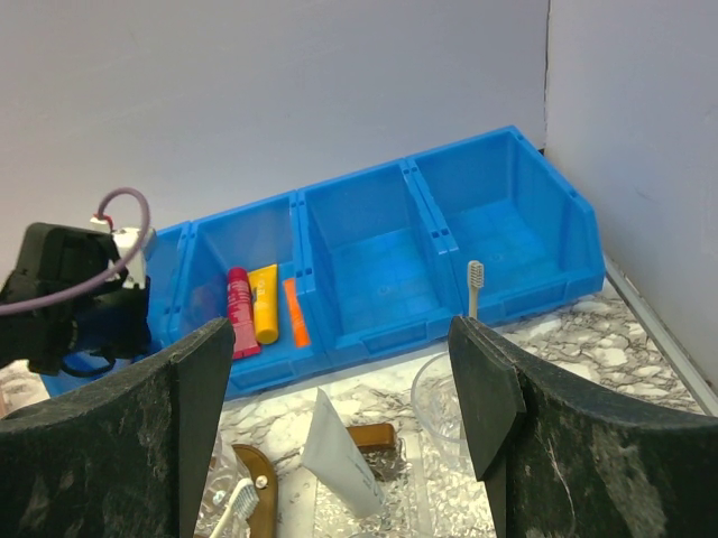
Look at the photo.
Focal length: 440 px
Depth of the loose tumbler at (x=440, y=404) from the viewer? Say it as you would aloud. forty-five centimetres
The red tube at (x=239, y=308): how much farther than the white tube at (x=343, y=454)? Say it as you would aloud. twenty-nine centimetres
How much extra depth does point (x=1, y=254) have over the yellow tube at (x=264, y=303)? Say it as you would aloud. twenty centimetres
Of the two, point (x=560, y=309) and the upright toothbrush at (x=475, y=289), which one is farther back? point (x=560, y=309)
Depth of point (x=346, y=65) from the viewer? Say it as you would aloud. sixty-two centimetres
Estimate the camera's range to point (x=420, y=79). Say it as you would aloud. sixty-four centimetres
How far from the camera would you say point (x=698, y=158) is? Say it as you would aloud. thirty-nine centimetres
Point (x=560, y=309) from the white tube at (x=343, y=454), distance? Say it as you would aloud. thirty-two centimetres
